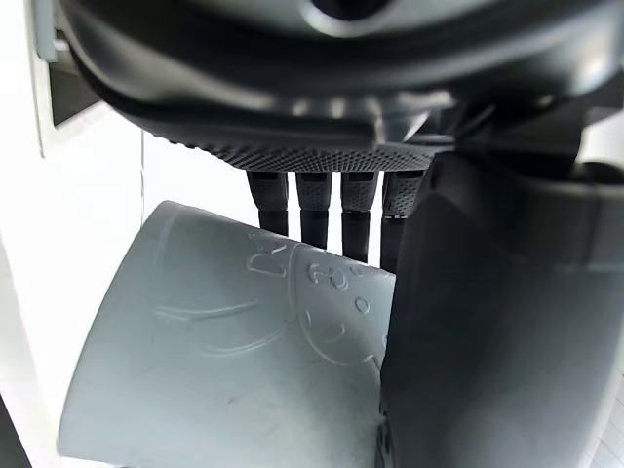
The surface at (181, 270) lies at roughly 0.072m from the camera.
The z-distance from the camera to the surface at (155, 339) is 0.064m.
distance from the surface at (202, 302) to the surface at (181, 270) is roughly 0.010m
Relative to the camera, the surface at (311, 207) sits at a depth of 0.135m.
